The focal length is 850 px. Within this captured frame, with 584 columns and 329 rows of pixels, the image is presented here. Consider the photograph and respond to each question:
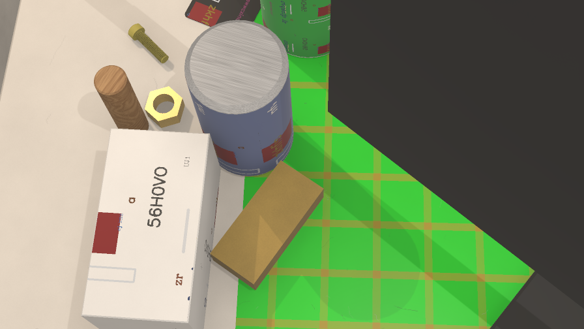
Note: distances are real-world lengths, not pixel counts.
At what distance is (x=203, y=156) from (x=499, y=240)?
0.203m

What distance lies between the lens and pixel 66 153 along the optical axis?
0.649 m

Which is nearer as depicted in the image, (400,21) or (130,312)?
(400,21)

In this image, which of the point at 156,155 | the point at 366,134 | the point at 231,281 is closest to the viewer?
the point at 366,134

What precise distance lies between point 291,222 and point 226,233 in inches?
1.82

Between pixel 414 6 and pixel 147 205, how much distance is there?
0.271 meters

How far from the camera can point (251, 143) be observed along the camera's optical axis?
574 mm

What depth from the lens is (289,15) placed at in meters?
0.612

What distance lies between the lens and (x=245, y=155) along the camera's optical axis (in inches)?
23.35

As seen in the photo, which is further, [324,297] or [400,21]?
[324,297]

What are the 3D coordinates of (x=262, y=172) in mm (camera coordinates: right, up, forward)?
(-21, -6, 632)

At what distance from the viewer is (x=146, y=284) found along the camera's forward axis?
53.9 cm

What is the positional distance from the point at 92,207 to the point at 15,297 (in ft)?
0.274

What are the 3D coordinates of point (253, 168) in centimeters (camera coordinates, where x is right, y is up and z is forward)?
(-2.8, -0.3, 62.0)

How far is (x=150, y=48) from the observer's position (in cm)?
66.9

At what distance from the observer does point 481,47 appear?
1.095 ft

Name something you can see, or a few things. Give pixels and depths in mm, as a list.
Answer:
- can (242, 94): 527 mm
- bolt (147, 42): 670 mm
- box (153, 232): 551 mm
- block (267, 224): 604 mm

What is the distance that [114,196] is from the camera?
1.839 feet
